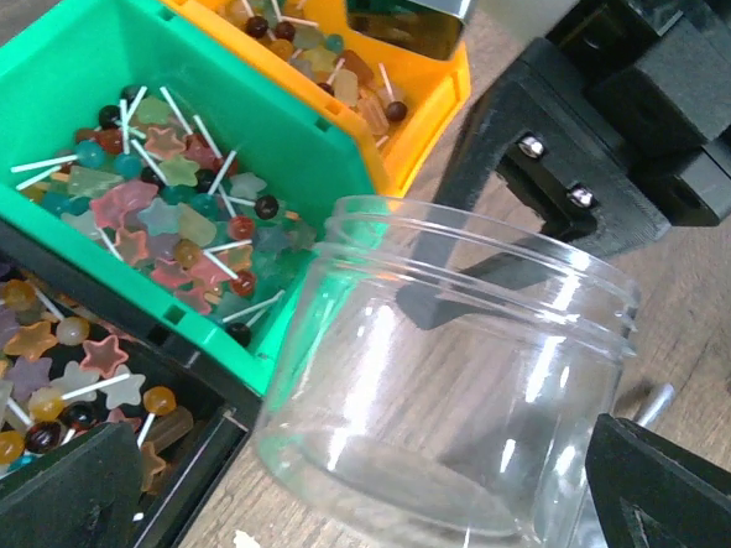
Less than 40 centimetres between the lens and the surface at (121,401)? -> Yes
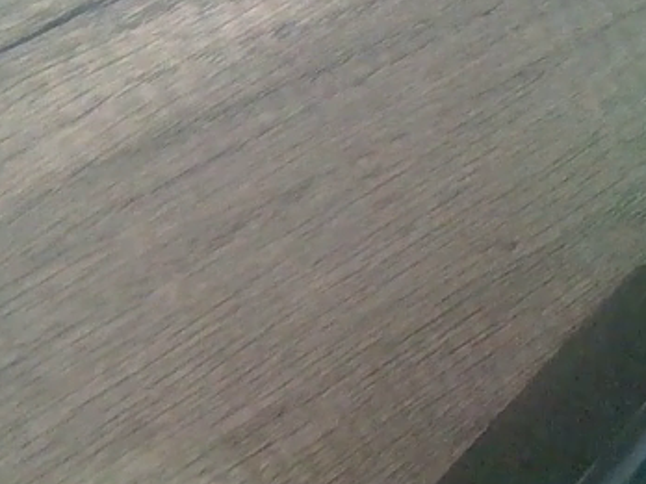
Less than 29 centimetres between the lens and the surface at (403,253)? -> Yes
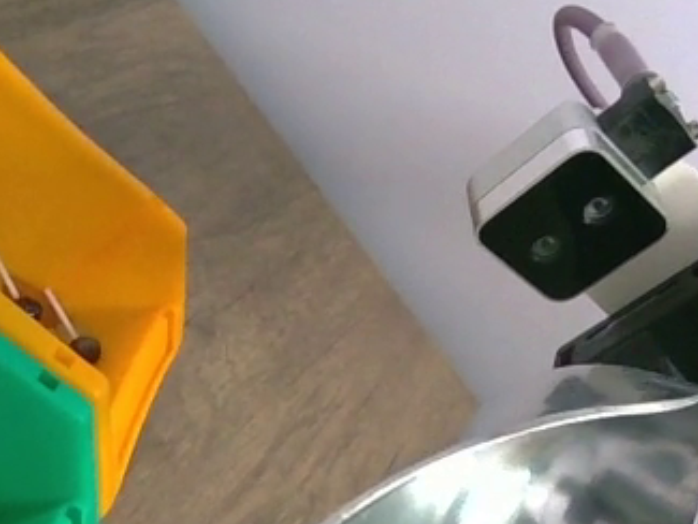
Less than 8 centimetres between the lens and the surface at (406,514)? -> No
